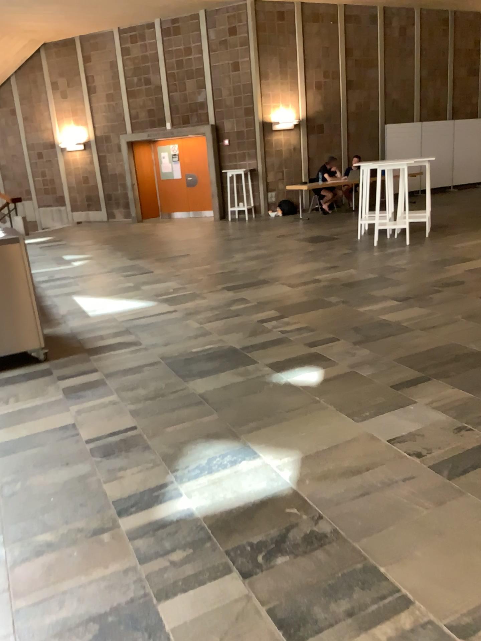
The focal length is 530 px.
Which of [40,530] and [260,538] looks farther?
[40,530]

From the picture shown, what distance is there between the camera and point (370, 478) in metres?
2.43

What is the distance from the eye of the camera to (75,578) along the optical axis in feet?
6.54

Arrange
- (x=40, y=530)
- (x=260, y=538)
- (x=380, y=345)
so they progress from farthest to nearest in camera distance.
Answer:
(x=380, y=345)
(x=40, y=530)
(x=260, y=538)

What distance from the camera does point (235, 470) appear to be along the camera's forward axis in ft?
8.48

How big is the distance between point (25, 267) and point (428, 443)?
10.3 feet

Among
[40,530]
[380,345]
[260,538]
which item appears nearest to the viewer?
[260,538]

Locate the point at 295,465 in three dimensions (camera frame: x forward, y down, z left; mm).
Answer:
(2582, 738, -272)

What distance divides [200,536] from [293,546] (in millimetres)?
377

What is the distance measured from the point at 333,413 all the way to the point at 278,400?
0.38 meters

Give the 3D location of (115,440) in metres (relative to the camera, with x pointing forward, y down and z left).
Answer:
(2.96, 0.71, 0.69)

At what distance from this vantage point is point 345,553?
200cm

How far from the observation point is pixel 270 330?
15.0 ft

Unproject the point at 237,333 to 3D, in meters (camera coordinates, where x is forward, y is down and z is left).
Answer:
(4.56, 0.17, 0.01)

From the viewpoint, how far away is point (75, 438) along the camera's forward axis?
304 centimetres

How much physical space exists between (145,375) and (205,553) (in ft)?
6.34

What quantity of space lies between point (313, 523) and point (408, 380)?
4.90 feet

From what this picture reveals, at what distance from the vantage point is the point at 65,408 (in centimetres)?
343

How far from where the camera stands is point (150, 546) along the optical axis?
2.12 metres

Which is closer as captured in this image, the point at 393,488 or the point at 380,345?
the point at 393,488

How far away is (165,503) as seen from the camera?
7.81ft

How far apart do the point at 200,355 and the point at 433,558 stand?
2.49 meters
